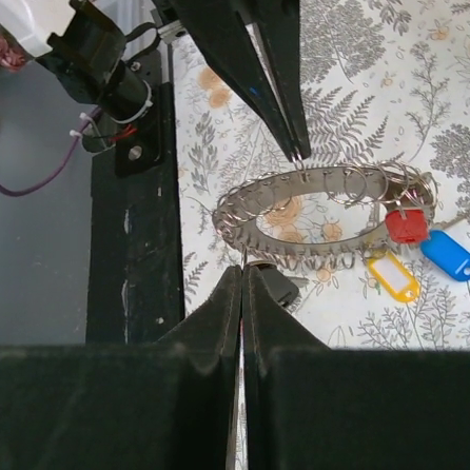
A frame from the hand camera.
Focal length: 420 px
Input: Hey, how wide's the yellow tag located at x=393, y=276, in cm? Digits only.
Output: 2.3
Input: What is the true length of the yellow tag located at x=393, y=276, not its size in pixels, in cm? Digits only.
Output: 4.7
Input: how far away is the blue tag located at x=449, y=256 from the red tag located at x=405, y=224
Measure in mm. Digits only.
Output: 78
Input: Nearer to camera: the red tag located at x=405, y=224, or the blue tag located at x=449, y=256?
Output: red tag
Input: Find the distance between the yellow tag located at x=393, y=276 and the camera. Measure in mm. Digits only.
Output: 330
